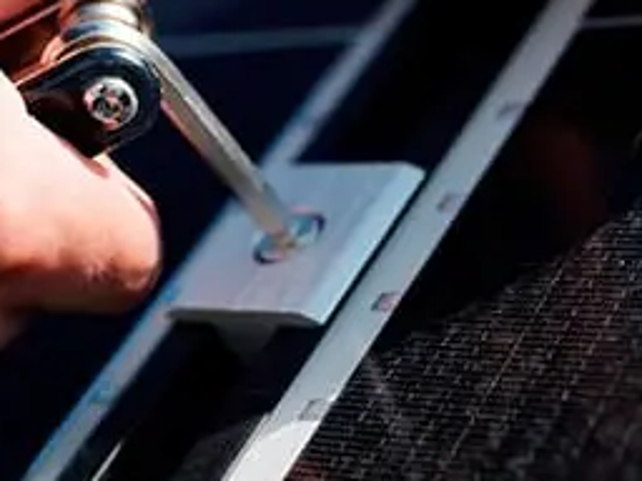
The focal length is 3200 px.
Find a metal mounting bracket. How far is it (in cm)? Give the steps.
Position in the image: (307, 266)
Edge pixels: (171, 319), (422, 171)
Size in pixels = √((422 − 171)² + (319 − 171)²) = 291 px
Physical size ≈ 5.0 cm
Distance from the camera = focal length × physical size ÷ size in pixels = 3200 × 5.0 ÷ 291 = 55.0 cm
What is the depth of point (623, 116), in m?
0.538
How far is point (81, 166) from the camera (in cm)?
52.2
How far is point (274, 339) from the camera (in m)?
0.532
